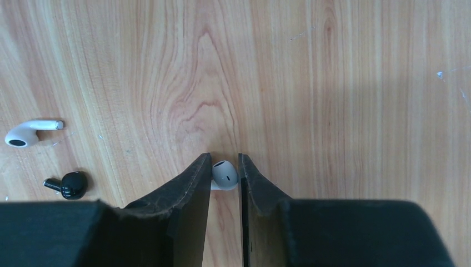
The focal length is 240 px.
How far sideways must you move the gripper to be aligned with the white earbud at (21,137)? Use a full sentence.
The arm's lateral step to align the jaws with the white earbud at (21,137) is 123mm left.

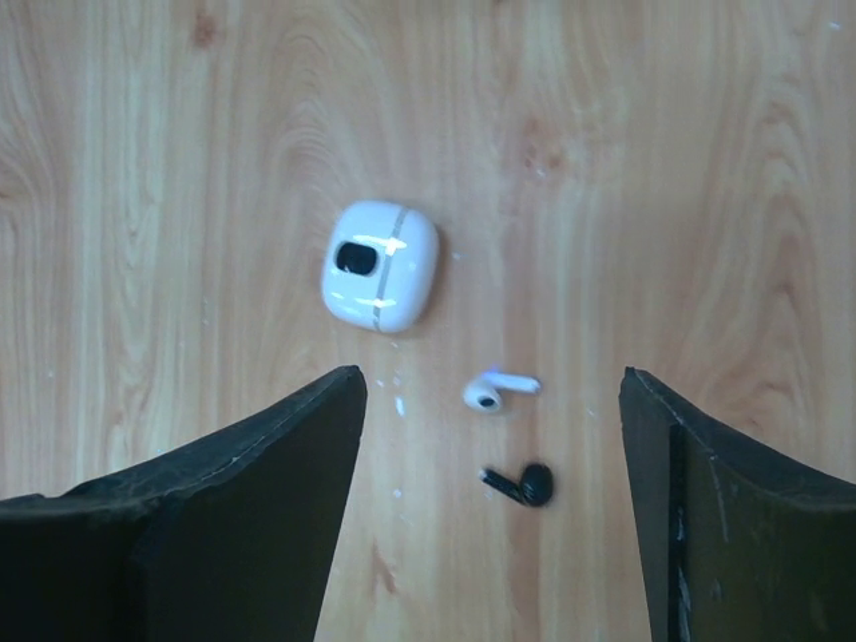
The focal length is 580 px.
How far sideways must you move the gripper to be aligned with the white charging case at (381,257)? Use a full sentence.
The arm's lateral step to align the jaws with the white charging case at (381,257) is 45mm left.

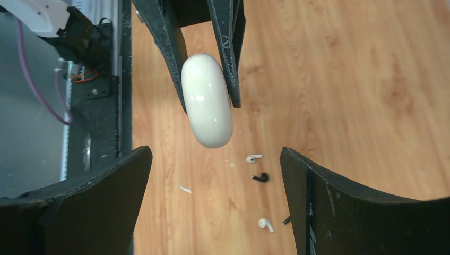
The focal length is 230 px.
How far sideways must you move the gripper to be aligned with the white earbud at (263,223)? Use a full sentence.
The arm's lateral step to align the jaws with the white earbud at (263,223) is 81mm right.

